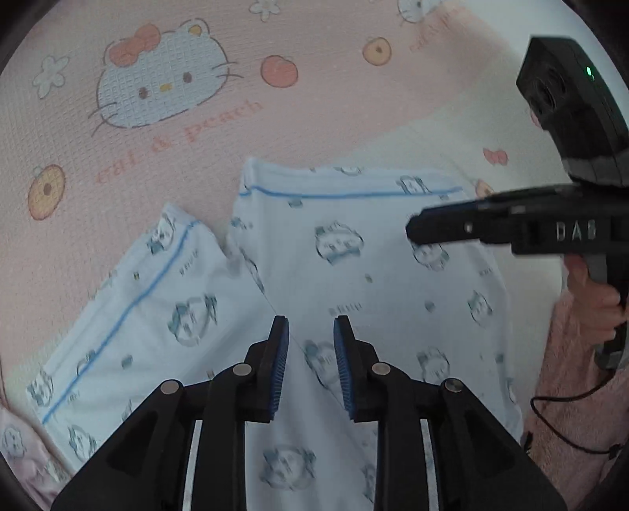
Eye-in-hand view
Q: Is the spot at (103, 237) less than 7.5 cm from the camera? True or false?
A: false
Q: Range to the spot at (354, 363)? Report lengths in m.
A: about 0.08 m
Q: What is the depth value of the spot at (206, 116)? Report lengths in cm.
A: about 22 cm
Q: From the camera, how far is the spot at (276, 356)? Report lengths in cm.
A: about 8 cm
